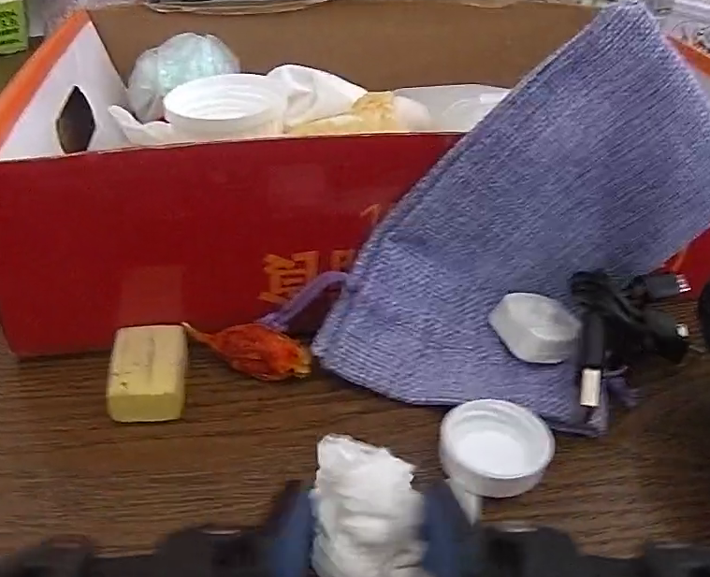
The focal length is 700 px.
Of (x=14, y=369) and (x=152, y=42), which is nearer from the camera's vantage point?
(x=14, y=369)

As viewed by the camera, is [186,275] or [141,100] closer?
[186,275]

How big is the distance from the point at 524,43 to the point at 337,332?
0.29 m

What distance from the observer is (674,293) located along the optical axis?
233 mm

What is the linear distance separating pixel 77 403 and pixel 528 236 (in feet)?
0.49

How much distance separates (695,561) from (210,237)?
0.508 ft

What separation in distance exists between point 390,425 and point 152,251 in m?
0.09

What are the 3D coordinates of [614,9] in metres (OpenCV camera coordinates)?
(0.067, -0.074, 0.164)

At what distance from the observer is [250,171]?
0.19m

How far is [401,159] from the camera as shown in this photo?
7.70 inches

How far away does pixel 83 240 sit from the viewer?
0.19 meters

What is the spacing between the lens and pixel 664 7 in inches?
21.76

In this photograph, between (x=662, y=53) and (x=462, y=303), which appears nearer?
(x=662, y=53)

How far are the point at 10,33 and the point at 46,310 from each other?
1.545ft

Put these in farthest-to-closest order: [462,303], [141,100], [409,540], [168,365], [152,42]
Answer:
[152,42] > [141,100] > [462,303] > [168,365] > [409,540]

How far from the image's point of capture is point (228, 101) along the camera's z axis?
0.22 meters

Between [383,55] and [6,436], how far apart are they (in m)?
0.31

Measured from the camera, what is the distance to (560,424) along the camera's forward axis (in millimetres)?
194

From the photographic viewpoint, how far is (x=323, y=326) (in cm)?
22.0

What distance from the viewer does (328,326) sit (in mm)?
209

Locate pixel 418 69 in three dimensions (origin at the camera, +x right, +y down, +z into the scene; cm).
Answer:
(3.8, -13.4, 41.4)

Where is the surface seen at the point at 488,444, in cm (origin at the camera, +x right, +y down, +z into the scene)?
(3.5, 4.1, 17.9)

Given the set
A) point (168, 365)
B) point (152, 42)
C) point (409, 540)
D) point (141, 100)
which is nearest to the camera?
point (409, 540)
